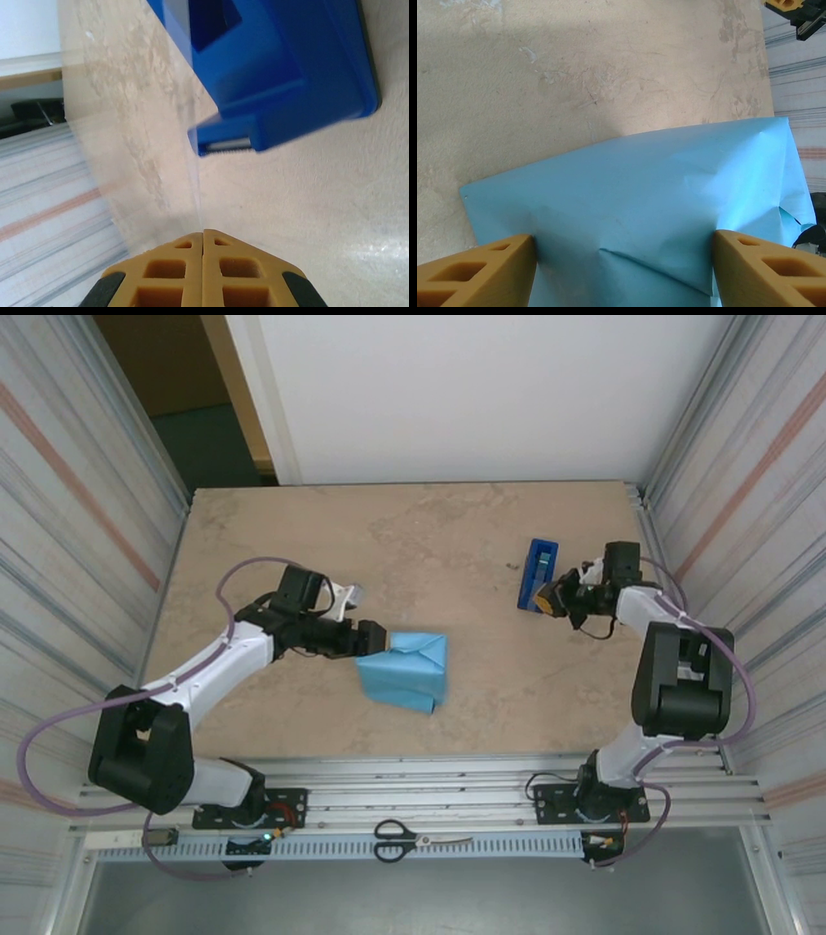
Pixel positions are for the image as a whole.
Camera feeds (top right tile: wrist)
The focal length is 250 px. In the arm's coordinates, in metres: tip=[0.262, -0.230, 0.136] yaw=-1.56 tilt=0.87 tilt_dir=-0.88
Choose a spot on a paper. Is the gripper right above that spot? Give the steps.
Paper: at (653, 199)
Where the gripper would land: (621, 242)
Error right in the image ~ 0.004 m
Error up in the image ~ 0.017 m
Image right, in the arm's axes = (cos(yaw), sin(yaw)) = (cos(-1.56), sin(-1.56)) = (0.011, -1.000)
Image up, in the arm's axes = (-sin(yaw), cos(yaw)) = (1.000, 0.011)
Move = error right * image right + error up * image up = 0.004 * (0.011, -1.000) + 0.017 * (1.000, 0.011) = (0.017, -0.004) m
Target = tip + move = (0.262, -0.230) + (0.017, -0.004) = (0.279, -0.234) m
Length of the move = sqrt(0.017**2 + (-0.004)**2) = 0.017 m
Lined up (within 0.02 m)? 0.017 < 0.02, so yes
